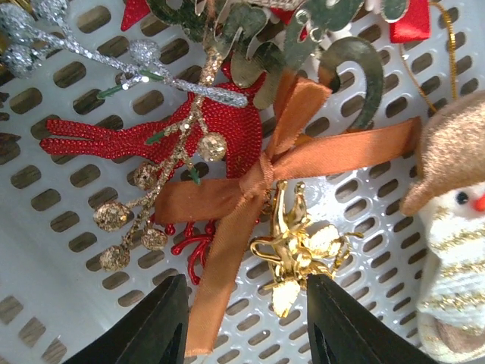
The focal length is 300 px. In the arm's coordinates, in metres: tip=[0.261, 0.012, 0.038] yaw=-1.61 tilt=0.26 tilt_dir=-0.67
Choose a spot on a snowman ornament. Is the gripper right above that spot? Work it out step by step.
Snowman ornament: at (447, 196)
Where the gripper would land: (240, 267)
Offset right in the image ≈ 0.081 m
Offset up in the image ≈ 0.024 m
Image right, in the arm's axes = (cos(yaw), sin(yaw)) = (cos(-1.61), sin(-1.61)) = (-0.039, -0.999)
Image up, in the arm's axes = (-sin(yaw), cos(yaw)) = (0.999, -0.039)
Move = offset right × image right + offset up × image up = 0.081 × (-0.039, -0.999) + 0.024 × (0.999, -0.039) = (0.021, -0.082) m
New position = tip + move = (0.261, 0.012) + (0.021, -0.082) = (0.282, -0.070) m
Distance to move = √(0.021² + (-0.082)²) = 0.085 m
Lined up (within 0.02 m)? 0.085 ≥ 0.02, so no
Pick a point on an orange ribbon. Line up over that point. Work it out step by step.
Orange ribbon: at (235, 200)
Where the gripper would land: (240, 267)
Offset right in the image ≈ -0.002 m
Offset up in the image ≈ 0.028 m
Image right, in the arm's axes = (cos(yaw), sin(yaw)) = (cos(-1.61), sin(-1.61)) = (-0.039, -0.999)
Image up, in the arm's axes = (-sin(yaw), cos(yaw)) = (0.999, -0.039)
Move = offset right × image right + offset up × image up = -0.002 × (-0.039, -0.999) + 0.028 × (0.999, -0.039) = (0.028, 0.001) m
New position = tip + move = (0.261, 0.012) + (0.028, 0.001) = (0.289, 0.013) m
Distance to move = √(0.028² + 0.001²) = 0.028 m
Lined up before the move (within 0.02 m)? 0.028 ≥ 0.02, so no
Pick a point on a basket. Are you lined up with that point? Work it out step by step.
Basket: at (59, 301)
Where the gripper would land: (240, 267)
Offset right in the image ≈ -0.067 m
Offset up in the image ≈ -0.009 m
Image right, in the arm's axes = (cos(yaw), sin(yaw)) = (cos(-1.61), sin(-1.61)) = (-0.039, -0.999)
Image up, in the arm's axes = (-sin(yaw), cos(yaw)) = (0.999, -0.039)
Move = offset right × image right + offset up × image up = -0.067 × (-0.039, -0.999) + (-0.009) × (0.999, -0.039) = (-0.006, 0.067) m
New position = tip + move = (0.261, 0.012) + (-0.006, 0.067) = (0.255, 0.079) m
Distance to move = √((-0.006)² + 0.067²) = 0.067 m
Lined up (within 0.02 m)? 0.067 ≥ 0.02, so no
